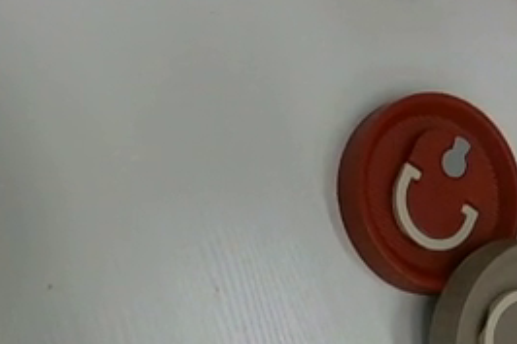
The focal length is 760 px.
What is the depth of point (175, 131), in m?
0.398
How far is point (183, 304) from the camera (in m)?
0.390
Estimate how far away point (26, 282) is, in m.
0.364
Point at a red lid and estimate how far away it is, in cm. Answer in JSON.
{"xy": [428, 168], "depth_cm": 43.2}
